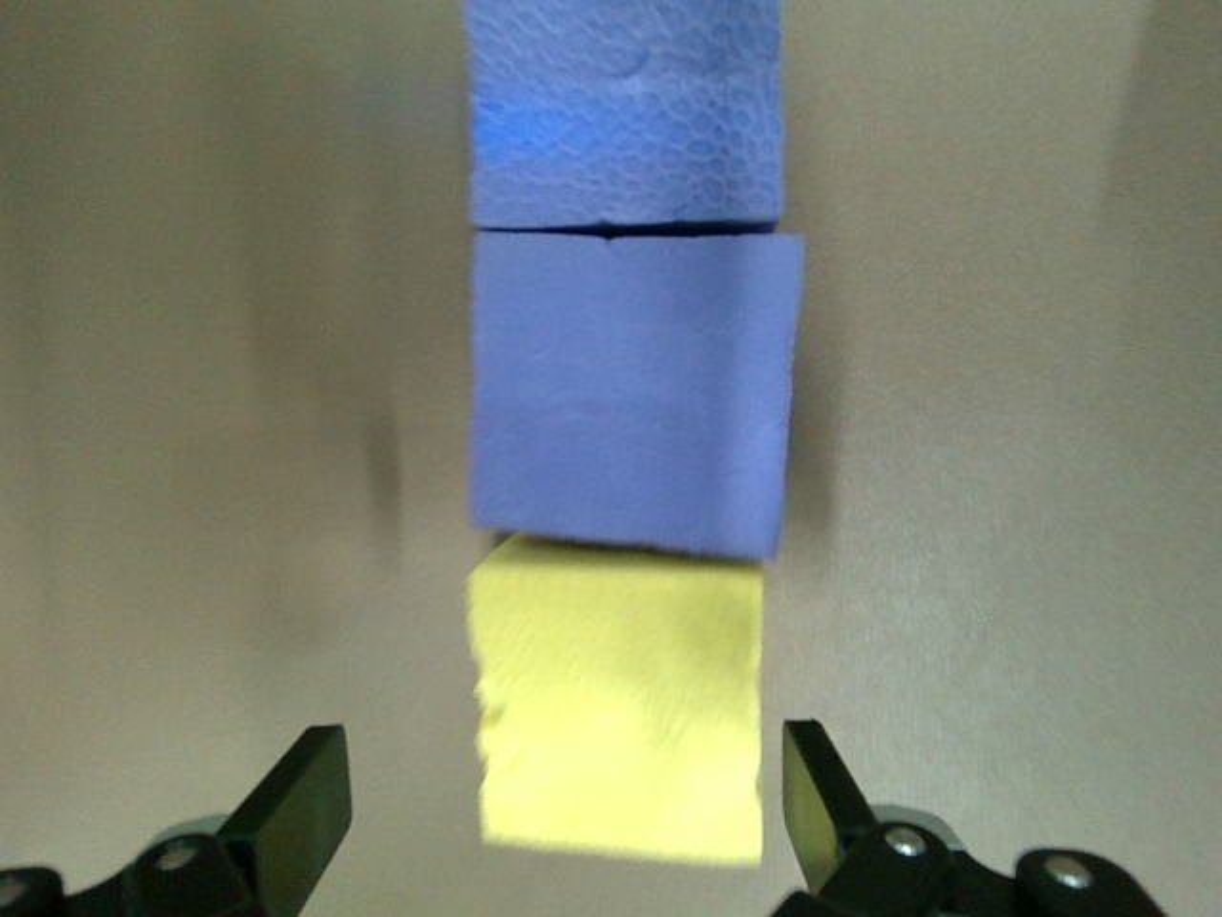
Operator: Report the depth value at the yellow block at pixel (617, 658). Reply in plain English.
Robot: The estimated depth of the yellow block at pixel (617, 658) from the camera is 14.5 centimeters.
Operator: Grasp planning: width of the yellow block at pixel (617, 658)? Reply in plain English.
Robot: The physical width of the yellow block at pixel (617, 658) comes out to 5.6 centimeters.
